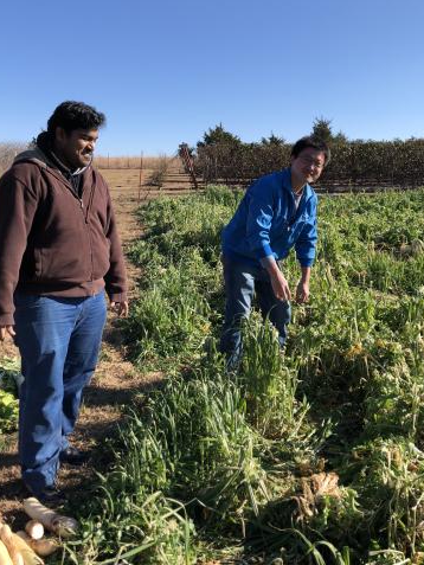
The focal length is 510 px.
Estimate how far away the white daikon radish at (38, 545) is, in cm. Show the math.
Endpoints: (15, 535), (58, 546)
Real size ≈ 18.0 cm
Size in pixels = √((58 − 15)² + (546 − 535)²) = 44 px
Depth = focal length × real size ÷ size in pixels = 510 × 18.0 ÷ 44 = 208.6 cm
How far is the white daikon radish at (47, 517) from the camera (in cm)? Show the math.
Endpoints: (22, 503), (76, 532)
Real size ≈ 26.4 cm
Size in pixels = √((76 − 22)² + (532 − 503)²) = 61 px
Depth = focal length × real size ÷ size in pixels = 510 × 26.4 ÷ 61 = 220.7 cm
